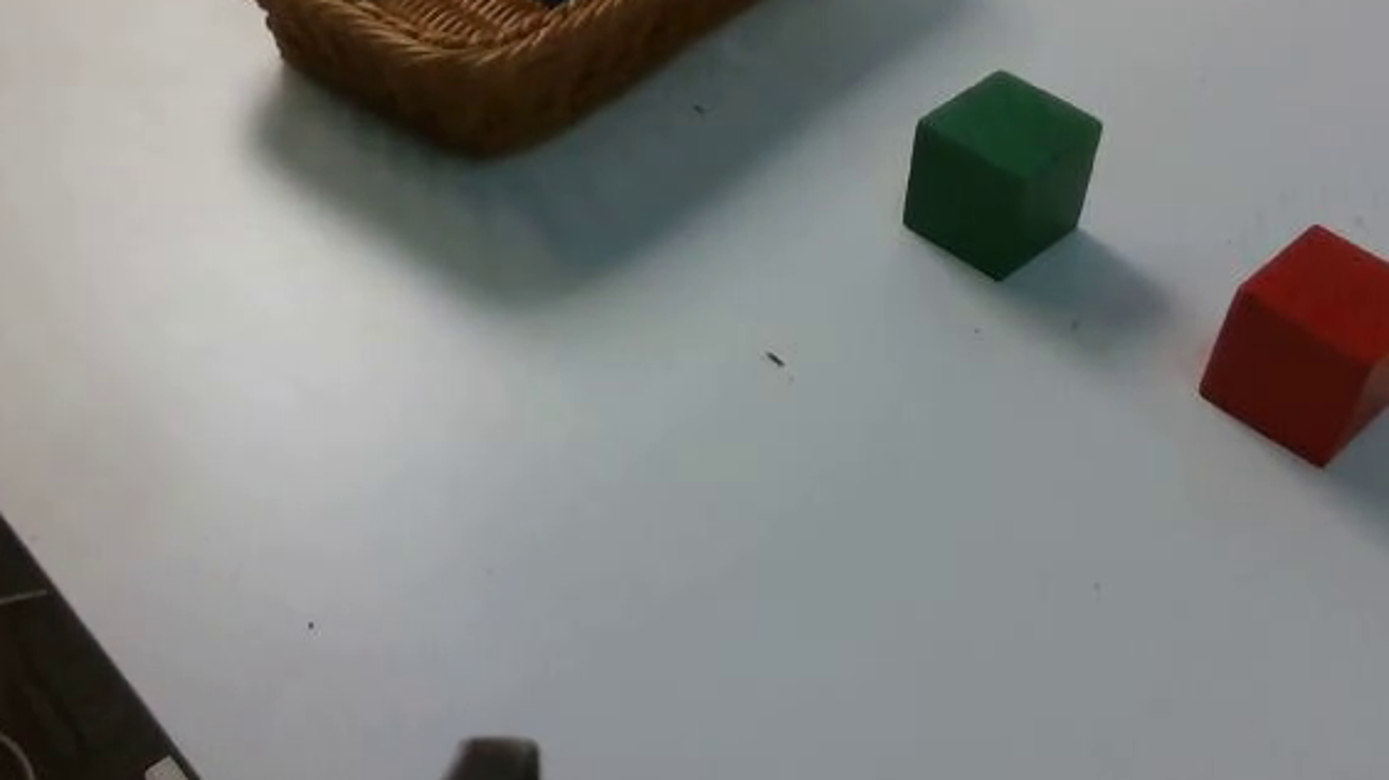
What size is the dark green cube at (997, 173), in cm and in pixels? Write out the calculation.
Actual size ~ 6.7 cm
Edge pixels: (957, 255), (1040, 90)
Size in the image = sqrt((1040 - 957)**2 + (255 - 90)**2) = 185 px
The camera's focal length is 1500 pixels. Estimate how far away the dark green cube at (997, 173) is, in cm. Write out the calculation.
Distance = focal length * actual size / size in the image = 1500 * 6.7 / 185 = 54.3 cm
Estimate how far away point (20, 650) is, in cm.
142.8
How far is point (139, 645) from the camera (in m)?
0.473
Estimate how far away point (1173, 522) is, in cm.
49.5
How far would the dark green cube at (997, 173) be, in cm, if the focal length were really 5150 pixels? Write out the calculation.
Distance = focal length * actual size / size in the image = 5150 * 6.7 / 185 = 186.5 cm
